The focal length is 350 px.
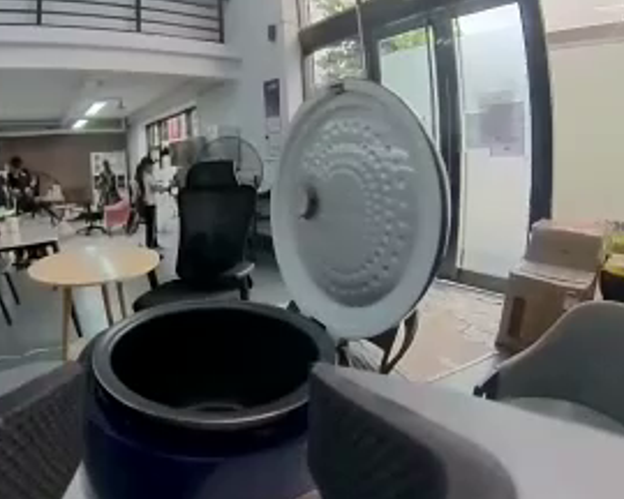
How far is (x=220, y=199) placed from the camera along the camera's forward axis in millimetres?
2103

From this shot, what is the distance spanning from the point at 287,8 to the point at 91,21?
296.5cm

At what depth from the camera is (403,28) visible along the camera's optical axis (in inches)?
141.66

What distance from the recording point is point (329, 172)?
0.42 metres

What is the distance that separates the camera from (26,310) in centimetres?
265.1

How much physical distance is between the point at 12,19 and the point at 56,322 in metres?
4.36

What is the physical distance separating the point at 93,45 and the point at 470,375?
17.965ft

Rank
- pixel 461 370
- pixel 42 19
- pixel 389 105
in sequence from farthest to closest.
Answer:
pixel 42 19
pixel 461 370
pixel 389 105

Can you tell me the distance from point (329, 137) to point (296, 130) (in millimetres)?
54

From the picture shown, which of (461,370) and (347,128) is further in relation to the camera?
(461,370)

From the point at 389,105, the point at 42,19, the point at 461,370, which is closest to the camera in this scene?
the point at 389,105

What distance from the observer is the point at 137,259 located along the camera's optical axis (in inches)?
62.04

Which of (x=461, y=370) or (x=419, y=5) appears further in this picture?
(x=419, y=5)

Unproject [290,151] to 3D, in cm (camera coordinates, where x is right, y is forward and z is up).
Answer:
(-2.6, 46.8, 13.2)

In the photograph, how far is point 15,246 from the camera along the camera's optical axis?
1819 millimetres

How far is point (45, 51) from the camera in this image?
331.2 cm

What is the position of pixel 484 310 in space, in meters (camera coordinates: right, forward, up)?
(1.522, 3.183, -0.546)

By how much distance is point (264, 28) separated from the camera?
15.389 feet

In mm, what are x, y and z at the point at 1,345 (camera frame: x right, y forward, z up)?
(-2314, 2006, -858)

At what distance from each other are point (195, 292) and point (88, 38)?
4178 millimetres

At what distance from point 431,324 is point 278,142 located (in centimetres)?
325.0

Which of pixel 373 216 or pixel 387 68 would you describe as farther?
pixel 387 68

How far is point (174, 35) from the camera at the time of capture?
4483mm
